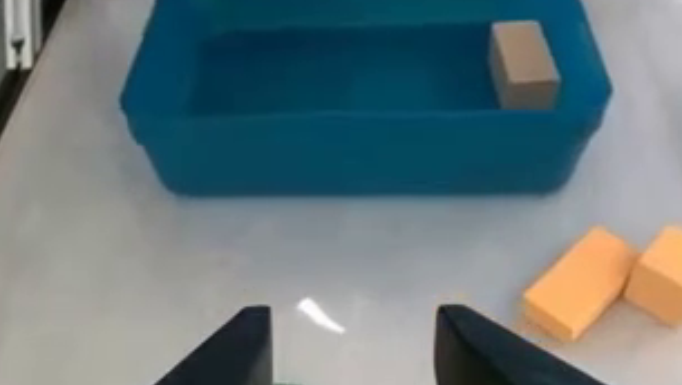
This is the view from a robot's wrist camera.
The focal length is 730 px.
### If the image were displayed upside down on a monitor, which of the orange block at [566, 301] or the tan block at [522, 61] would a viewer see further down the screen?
the tan block

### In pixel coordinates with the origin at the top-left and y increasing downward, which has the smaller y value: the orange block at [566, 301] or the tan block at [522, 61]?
the tan block

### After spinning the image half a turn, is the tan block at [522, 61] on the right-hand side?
no

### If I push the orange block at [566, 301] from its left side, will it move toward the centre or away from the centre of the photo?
away from the centre

